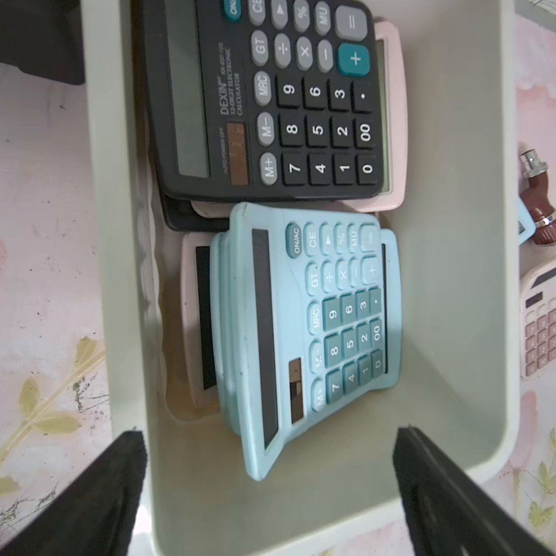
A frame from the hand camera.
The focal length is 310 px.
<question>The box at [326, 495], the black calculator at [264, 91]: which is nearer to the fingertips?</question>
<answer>The box</answer>
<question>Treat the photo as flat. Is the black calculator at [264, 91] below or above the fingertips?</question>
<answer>Above</answer>
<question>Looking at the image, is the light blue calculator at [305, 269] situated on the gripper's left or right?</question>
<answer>Right</answer>
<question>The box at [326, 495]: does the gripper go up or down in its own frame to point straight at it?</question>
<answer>Down</answer>
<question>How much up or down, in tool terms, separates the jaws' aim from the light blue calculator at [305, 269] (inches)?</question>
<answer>0.2 inches up</answer>
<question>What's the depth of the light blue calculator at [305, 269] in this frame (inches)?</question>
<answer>Around 7.3 inches</answer>
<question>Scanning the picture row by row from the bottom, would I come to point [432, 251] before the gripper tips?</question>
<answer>No</answer>
